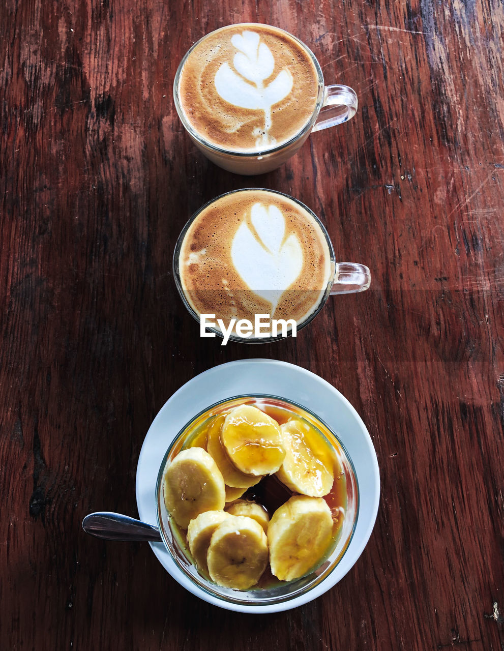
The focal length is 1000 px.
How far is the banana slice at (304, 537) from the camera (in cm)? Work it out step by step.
Endpoints: (298, 495), (298, 578)
Physical span ~ 4.5 cm
Apparent span = 578 - 495 = 83 px
Distance = focal length * physical span / apparent span = 1000 * 4.5 / 83 = 54.2 cm
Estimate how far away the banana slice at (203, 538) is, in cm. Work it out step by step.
Endpoints: (223, 510), (199, 569)
Physical span ~ 3.4 cm
Apparent span = sqrt((223 - 199)**2 + (569 - 510)**2) = 64 px
Distance = focal length * physical span / apparent span = 1000 * 3.4 / 64 = 53.1 cm
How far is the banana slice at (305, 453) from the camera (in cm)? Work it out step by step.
Endpoints: (303, 421), (303, 494)
Physical span ~ 4.0 cm
Apparent span = 494 - 421 = 73 px
Distance = focal length * physical span / apparent span = 1000 * 4.0 / 73 = 54.8 cm
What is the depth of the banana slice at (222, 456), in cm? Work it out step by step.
Endpoints: (214, 420), (253, 486)
Physical span ~ 4.2 cm
Apparent span = sqrt((253 - 214)**2 + (486 - 420)**2) = 77 px
Distance = focal length * physical span / apparent span = 1000 * 4.2 / 77 = 54.5 cm
